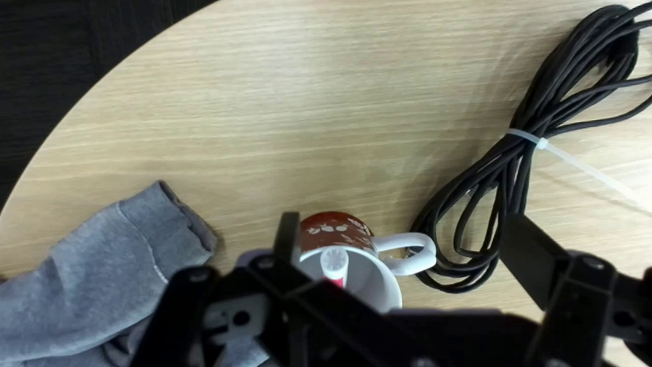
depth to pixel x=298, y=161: 13.2 inches
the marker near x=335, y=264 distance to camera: 10.2 inches
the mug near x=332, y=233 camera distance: 11.3 inches
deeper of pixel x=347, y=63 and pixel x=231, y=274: Pixel x=347, y=63
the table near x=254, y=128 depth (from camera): 12.9 inches
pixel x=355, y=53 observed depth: 12.6 inches
